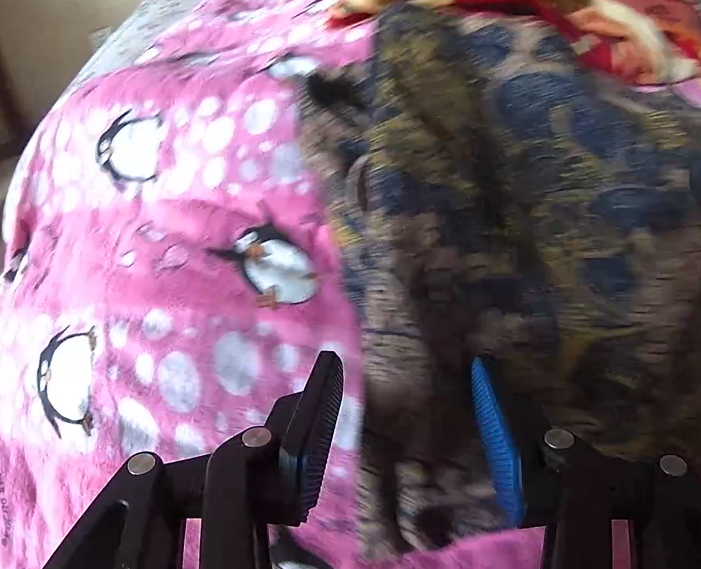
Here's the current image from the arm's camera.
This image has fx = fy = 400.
Tell me if the pink penguin blanket at (152, 248) is nearer to the camera than 20 cm. Format: JSON Answer: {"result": true}
quick q: the spot at (188, 170) under 40 cm from the cam? Format: JSON Answer: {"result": true}
Is the spot at (151, 351) more than 20 cm from where the picture was taken? Format: JSON Answer: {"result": false}
Of the spot at (207, 442) and the spot at (333, 401), which has the smaller depth? Format: JSON Answer: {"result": "spot at (333, 401)"}
How far is the spot at (175, 11) from where the picture was taken (cm)? Format: JSON Answer: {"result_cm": 44.9}
Is the spot at (261, 200) farther from the camera than the spot at (160, 52)? Format: JSON Answer: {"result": false}
Between the spot at (333, 401) and the spot at (160, 52), what's the distance (cm)? Format: JSON Answer: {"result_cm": 38.5}
